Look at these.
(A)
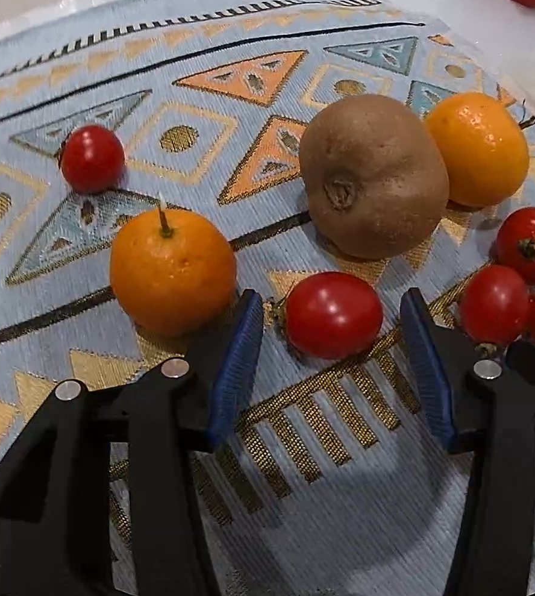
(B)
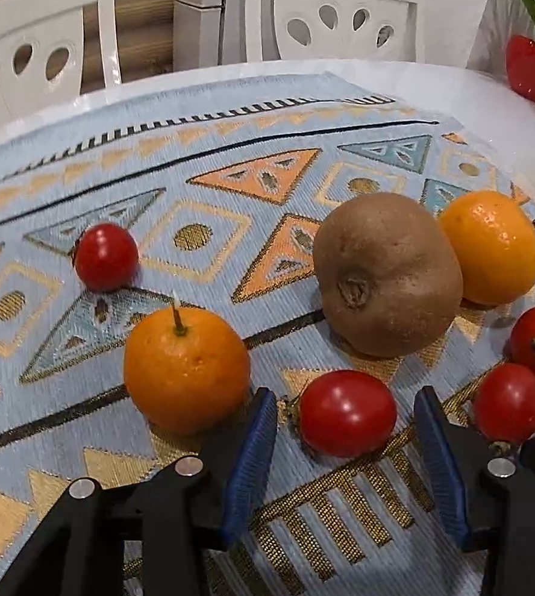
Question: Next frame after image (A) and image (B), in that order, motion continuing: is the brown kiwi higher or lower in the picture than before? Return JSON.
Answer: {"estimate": "lower"}

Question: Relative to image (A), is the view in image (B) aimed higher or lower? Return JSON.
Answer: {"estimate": "higher"}

